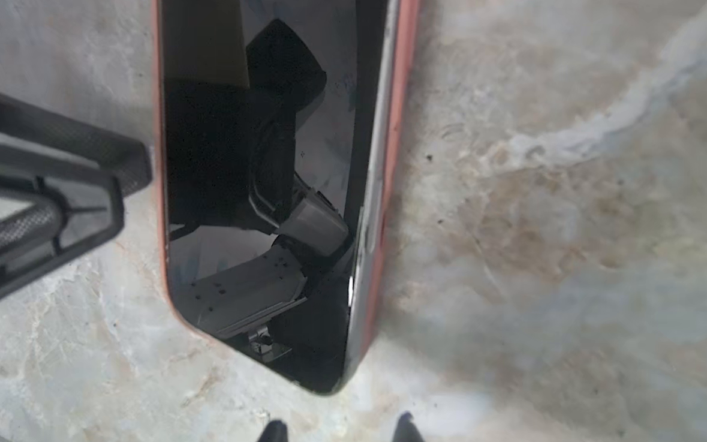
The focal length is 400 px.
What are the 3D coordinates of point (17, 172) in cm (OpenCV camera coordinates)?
(-7.6, -1.0, 8.9)

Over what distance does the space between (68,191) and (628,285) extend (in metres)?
0.13

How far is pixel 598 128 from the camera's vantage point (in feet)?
0.29

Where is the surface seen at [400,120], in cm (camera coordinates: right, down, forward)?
(1.1, -2.3, 9.9)

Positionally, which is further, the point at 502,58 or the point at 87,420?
the point at 87,420

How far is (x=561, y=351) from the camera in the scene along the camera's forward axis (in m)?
0.10

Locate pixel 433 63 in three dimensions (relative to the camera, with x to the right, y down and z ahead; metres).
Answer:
(0.019, -0.035, 0.096)

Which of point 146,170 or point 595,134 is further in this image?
point 146,170

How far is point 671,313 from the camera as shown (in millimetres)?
91

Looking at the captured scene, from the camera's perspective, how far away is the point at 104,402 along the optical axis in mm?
186

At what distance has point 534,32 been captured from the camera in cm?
8.7

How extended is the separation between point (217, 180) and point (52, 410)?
18.5 cm

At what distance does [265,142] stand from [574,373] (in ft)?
0.31

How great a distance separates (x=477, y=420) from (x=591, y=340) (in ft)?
0.12

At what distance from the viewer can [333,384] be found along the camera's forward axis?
0.361 ft

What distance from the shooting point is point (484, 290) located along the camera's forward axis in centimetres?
10.5

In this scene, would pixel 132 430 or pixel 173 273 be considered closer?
pixel 173 273

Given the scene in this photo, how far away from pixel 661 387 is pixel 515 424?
3.5cm

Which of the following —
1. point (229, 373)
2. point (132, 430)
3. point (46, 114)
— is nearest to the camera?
point (46, 114)

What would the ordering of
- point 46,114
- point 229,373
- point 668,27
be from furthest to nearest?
point 229,373, point 46,114, point 668,27

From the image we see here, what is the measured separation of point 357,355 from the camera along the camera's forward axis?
11.0 centimetres

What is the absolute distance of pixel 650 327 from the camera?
0.305 feet

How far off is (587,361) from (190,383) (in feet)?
0.45
